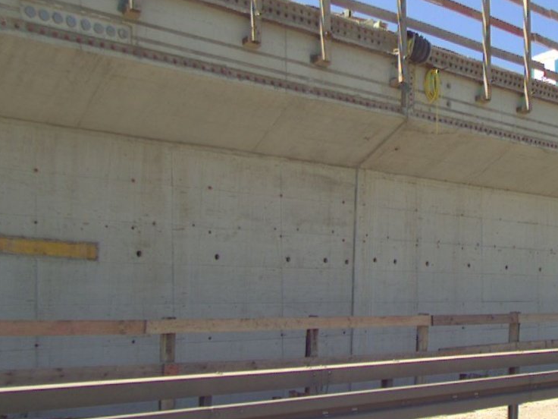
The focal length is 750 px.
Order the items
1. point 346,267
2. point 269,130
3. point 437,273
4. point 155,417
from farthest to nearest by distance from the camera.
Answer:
point 437,273 → point 346,267 → point 269,130 → point 155,417

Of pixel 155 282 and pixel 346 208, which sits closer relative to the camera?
pixel 155 282

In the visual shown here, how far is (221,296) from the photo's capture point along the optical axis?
10.5 m

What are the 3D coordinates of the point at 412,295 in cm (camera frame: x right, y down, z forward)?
(227, 140, 1256)

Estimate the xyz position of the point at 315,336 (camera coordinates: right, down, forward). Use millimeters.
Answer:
(459, 1548, 9428)

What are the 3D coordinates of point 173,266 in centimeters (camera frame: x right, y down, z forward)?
(-138, 74, 1011)

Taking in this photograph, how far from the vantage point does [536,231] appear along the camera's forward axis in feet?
48.3

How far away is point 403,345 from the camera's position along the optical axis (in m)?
12.3

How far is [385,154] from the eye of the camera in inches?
475

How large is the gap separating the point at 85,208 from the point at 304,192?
3.36 m

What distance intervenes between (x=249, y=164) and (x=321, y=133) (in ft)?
3.68

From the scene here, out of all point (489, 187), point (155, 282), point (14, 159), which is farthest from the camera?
point (489, 187)

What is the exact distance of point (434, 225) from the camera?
1300 centimetres

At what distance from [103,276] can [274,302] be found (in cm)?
257

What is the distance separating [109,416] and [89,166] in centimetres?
317

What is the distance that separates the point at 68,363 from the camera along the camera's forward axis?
9173mm

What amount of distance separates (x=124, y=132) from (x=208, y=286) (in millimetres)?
2221

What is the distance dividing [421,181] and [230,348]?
4604 mm

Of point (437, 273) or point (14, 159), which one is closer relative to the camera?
point (14, 159)

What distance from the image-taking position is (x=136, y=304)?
9.76 m

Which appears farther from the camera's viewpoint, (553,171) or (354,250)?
(553,171)

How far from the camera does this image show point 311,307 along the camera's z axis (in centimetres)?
1130

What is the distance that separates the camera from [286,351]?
1097 centimetres
